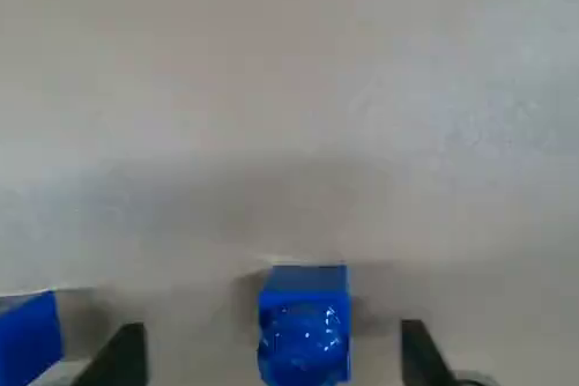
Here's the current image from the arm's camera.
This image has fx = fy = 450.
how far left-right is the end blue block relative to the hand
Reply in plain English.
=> Relative to the jaws, the side-to-side position of the end blue block is 0.9 centimeters to the right.
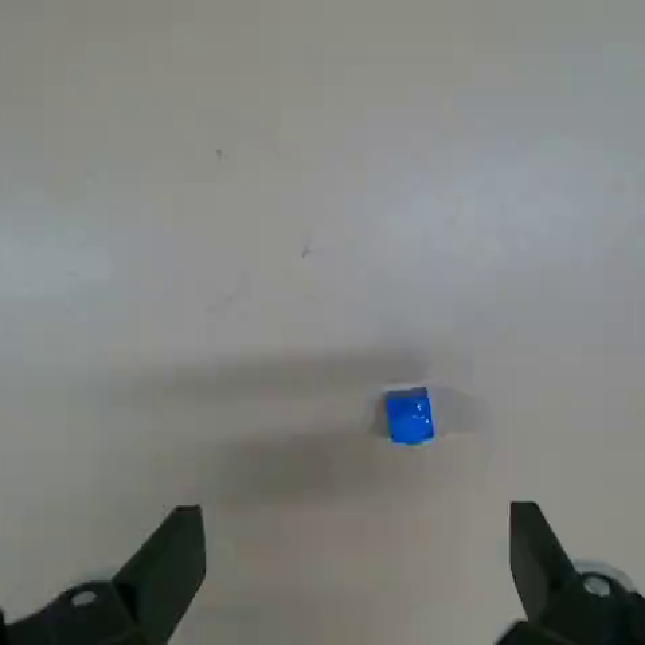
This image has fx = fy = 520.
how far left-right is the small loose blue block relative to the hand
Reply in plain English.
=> Relative to the jaws, the side-to-side position of the small loose blue block is 2.2 centimeters to the right.
